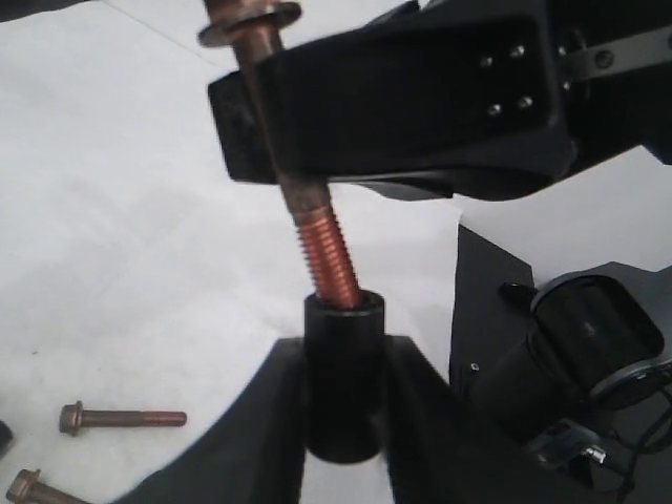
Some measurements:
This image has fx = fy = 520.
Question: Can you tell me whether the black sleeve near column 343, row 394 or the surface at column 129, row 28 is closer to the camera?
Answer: the black sleeve near column 343, row 394

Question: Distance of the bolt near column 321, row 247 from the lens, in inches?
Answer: 4.2 inches

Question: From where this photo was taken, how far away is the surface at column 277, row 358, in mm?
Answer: 103 millimeters

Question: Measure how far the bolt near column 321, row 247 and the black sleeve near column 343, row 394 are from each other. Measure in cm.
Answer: 3.0 centimeters

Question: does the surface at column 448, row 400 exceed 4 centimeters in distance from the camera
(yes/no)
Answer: yes

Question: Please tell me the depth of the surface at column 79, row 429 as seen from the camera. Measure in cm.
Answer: 30.2 centimeters

